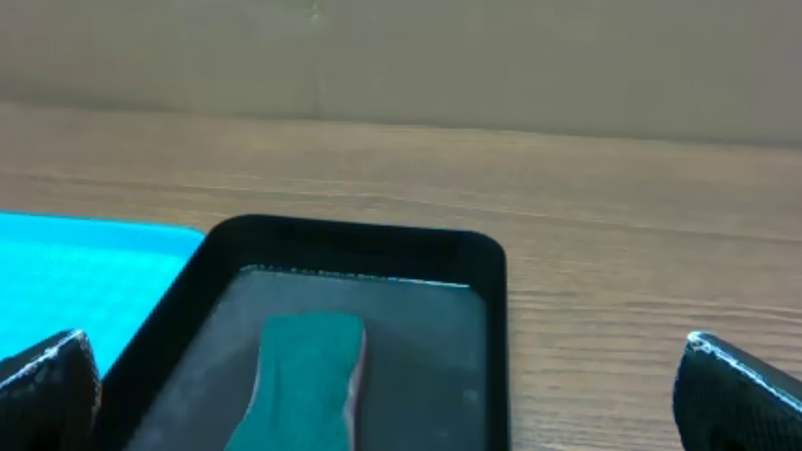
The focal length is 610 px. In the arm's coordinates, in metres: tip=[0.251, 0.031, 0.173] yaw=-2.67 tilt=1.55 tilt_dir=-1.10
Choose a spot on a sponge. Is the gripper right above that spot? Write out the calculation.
Sponge: pixel (290, 444)
Going straight down, the gripper lands: below the picture
Gap right in the picture ≈ -0.041 m
Gap up in the picture ≈ 0.106 m
Picture right, in the arm's axes = (cos(yaw), sin(yaw)) = (cos(-2.67), sin(-2.67)) = (-0.891, -0.454)
Picture up, in the arm's axes = (-sin(yaw), cos(yaw)) = (0.454, -0.891)
Move = gap right × picture right + gap up × picture up = -0.041 × (-0.891, -0.454) + 0.106 × (0.454, -0.891) = (0.085, -0.076) m
New position = tip + move = (0.251, 0.031) + (0.085, -0.076) = (0.336, -0.045) m
Distance to move = √(0.085² + (-0.076)²) = 0.114 m
Lined up (within 0.02 m)? 0.114 ≥ 0.02, so no
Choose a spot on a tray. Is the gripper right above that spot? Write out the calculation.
Tray: pixel (414, 278)
Going straight down, the gripper lands: below the picture
Gap right in the picture ≈ 0.019 m
Gap up in the picture ≈ 0.248 m
Picture right, in the arm's axes = (cos(yaw), sin(yaw)) = (cos(-2.67), sin(-2.67)) = (-0.891, -0.454)
Picture up, in the arm's axes = (-sin(yaw), cos(yaw)) = (0.454, -0.891)
Move = gap right × picture right + gap up × picture up = 0.019 × (-0.891, -0.454) + 0.248 × (0.454, -0.891) = (0.096, -0.230) m
New position = tip + move = (0.251, 0.031) + (0.096, -0.230) = (0.347, -0.199) m
Distance to move = √(0.096² + (-0.230)²) = 0.249 m
Lined up (within 0.02 m)? 0.249 ≥ 0.02, so no
